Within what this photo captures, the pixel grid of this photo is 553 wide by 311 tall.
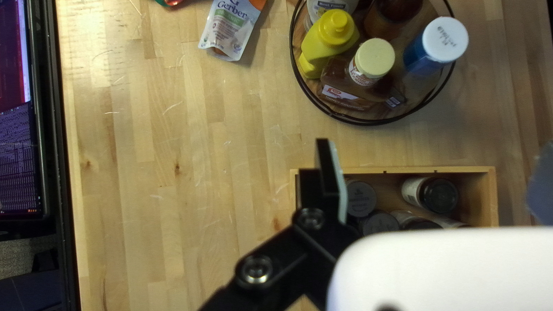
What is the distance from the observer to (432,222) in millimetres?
426

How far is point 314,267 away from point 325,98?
40.6 cm

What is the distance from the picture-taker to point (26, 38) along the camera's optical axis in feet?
1.79

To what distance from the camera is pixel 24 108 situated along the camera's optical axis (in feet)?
1.81

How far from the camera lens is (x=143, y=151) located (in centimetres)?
55.5

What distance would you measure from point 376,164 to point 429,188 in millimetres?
123

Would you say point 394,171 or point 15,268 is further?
point 15,268

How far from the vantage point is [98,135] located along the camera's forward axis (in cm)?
55.6

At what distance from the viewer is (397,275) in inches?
3.13

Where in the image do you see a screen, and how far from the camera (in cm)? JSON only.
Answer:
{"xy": [4, 105], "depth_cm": 57.9}

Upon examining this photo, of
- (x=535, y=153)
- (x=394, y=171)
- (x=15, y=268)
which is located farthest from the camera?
(x=15, y=268)

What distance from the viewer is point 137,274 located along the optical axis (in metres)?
0.55

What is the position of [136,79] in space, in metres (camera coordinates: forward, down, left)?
(0.557, -0.116, 0.213)

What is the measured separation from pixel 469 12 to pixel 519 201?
30.5 centimetres

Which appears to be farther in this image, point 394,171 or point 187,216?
point 187,216

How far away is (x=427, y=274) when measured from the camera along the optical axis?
79 mm

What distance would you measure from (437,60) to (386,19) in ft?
0.49

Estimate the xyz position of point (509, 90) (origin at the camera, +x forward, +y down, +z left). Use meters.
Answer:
(0.545, -0.102, -0.364)
